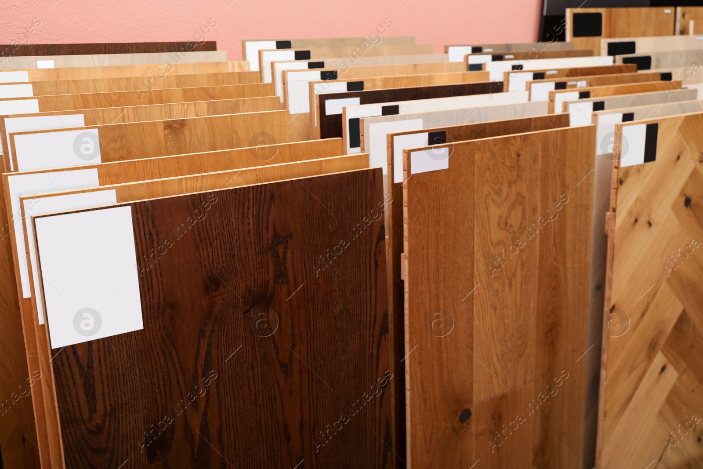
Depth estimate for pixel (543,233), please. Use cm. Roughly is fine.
Close to 207 cm.

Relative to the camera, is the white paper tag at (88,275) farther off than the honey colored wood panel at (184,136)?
No.

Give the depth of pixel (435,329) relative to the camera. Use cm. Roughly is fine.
Its depth is about 195 cm.

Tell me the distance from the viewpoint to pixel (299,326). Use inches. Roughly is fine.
Close to 74 in.

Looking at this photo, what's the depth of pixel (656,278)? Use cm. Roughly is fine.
Its depth is about 215 cm.

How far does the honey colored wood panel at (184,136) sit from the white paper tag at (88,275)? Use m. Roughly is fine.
roughly 0.44 m

